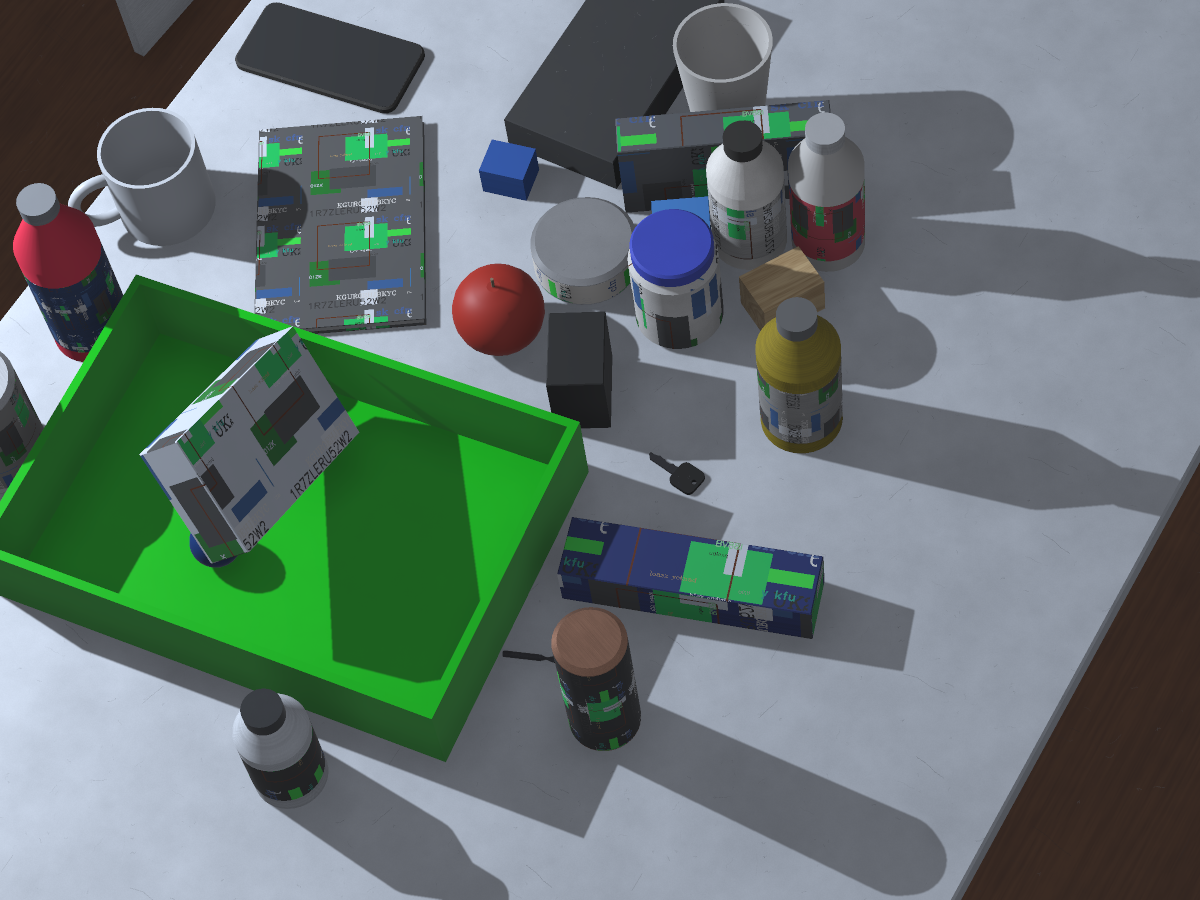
What depth would a depth sensor at the camera report for the mug near 152,178?
2.35 m
How far from the camera would you say the bottle near 65,269 is?
2.16 m
What distance separates the box near 250,445 from the camera?
2.09 m
Is the spot at 982,797 further back in the scene than the spot at 1167,796?
no
Determine whether the spot at 283,235 is located at a distance greater than 5 m from the camera.
no
Tell me the distance between the camera and the spot at 327,142.
2.35 m
